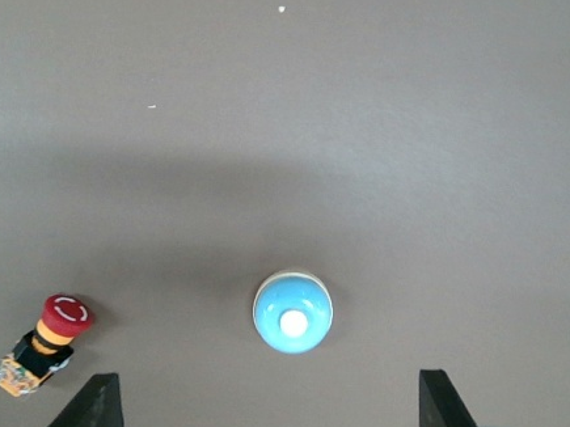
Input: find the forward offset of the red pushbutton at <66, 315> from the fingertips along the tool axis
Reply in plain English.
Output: I'd say 22 cm.
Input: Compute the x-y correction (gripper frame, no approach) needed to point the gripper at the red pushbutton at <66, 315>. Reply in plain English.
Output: It's 17 cm to the left and 6 cm down.
